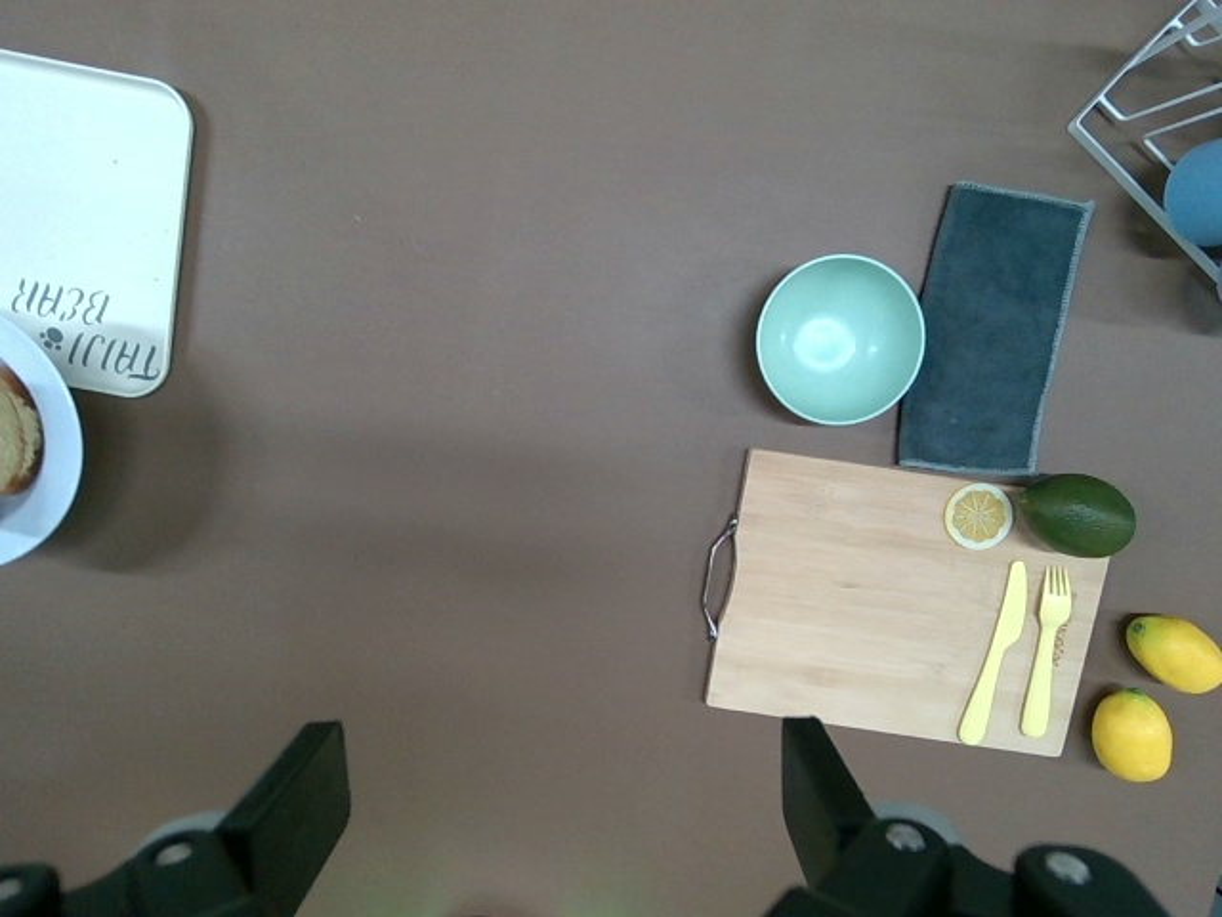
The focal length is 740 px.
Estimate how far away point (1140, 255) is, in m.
0.613
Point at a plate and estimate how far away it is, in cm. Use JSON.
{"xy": [31, 514], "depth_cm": 59.5}
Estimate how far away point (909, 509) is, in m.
0.637
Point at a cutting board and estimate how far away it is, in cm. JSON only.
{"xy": [860, 616], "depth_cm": 64.9}
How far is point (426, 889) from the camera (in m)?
0.703
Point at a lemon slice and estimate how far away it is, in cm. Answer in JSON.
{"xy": [978, 516], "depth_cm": 63.4}
